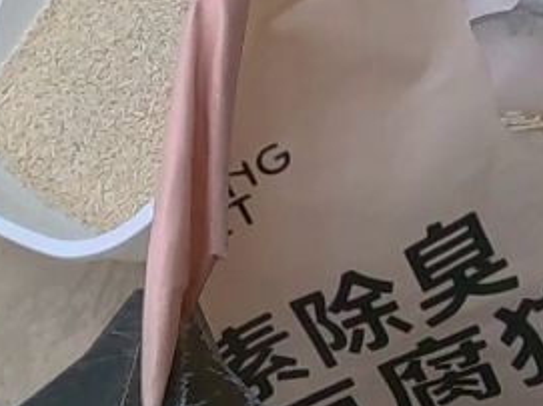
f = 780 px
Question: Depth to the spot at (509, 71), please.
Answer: approximately 18.8 centimeters

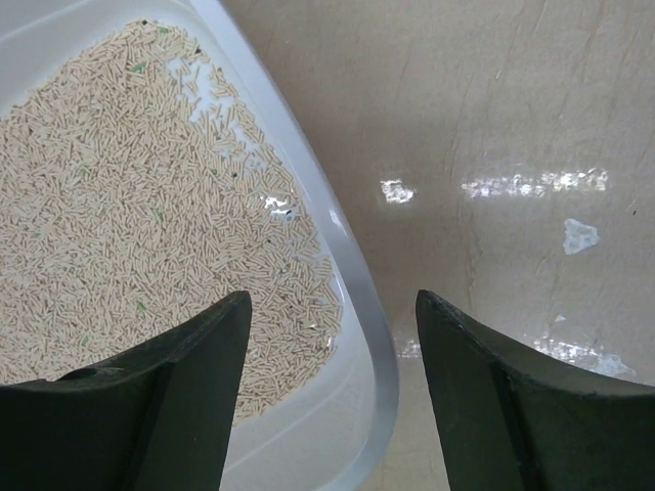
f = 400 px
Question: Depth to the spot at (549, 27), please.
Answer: approximately 18.2 centimeters

